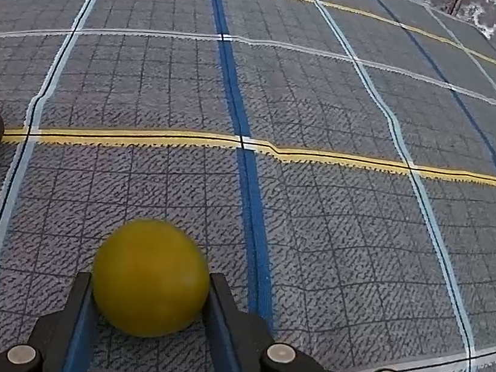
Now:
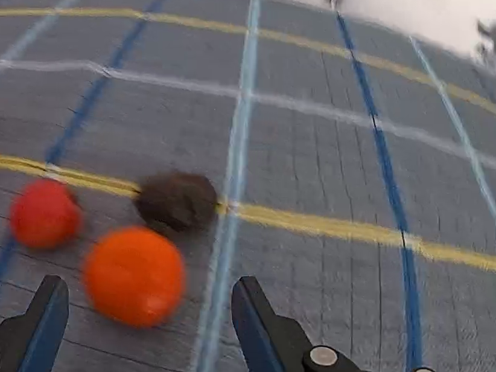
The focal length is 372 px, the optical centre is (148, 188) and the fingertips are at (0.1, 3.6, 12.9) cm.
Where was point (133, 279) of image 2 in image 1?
out of view
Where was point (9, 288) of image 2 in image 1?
out of view
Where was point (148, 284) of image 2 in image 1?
out of view
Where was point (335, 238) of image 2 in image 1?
[146, 149]
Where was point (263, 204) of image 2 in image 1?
[63, 125]
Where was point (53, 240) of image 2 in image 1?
out of view
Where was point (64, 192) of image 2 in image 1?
out of view
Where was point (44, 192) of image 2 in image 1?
out of view
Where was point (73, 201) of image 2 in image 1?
out of view
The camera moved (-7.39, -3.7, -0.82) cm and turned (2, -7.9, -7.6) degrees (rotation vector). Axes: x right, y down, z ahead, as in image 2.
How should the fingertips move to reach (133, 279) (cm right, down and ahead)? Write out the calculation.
Match in image 1: out of view, so can't triangulate
Estimated depth: about 13.6 cm
Right of the camera = (x - centre x) * depth / focal length = (133 - 148) * 13.6 / 372 = -0.5 cm
Down from the camera = (y - centre y) * depth / focal length = (279 - 188) * 13.6 / 372 = 3.3 cm
From the fingertips = (right, down, depth) - fingertips = (-0.5, 3.3, 13.6) - (0.1, 3.6, 12.9) = (-0.6, -0.3, 0.7) cm
Between the fingers? maybe
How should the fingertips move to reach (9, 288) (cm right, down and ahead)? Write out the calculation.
Match in image 1: out of view, so can't triangulate
Estimated depth: about 16.3 cm
Right of the camera: about -6.6 cm
Down from the camera: about 4.7 cm
From the fingertips = (right, down, depth) - fingertips = (-6.6, 4.7, 16.3) - (0.1, 3.6, 12.9) = (-6.7, 1.1, 3.4) cm
Between the fingers? no
